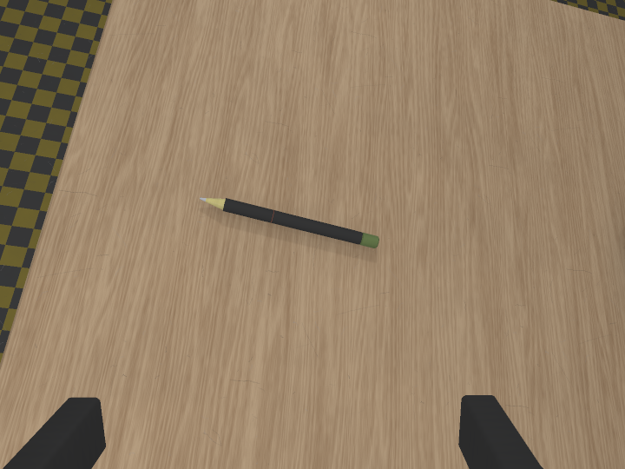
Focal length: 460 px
3D distance between the pen seen at [294, 221] and the surface at [332, 287]: 59 millimetres.
farther from camera (the surface at [582, 265] vs the pen seen at [294, 221]): The surface at [582, 265].
depth of the surface at [505, 62]: 482 millimetres.
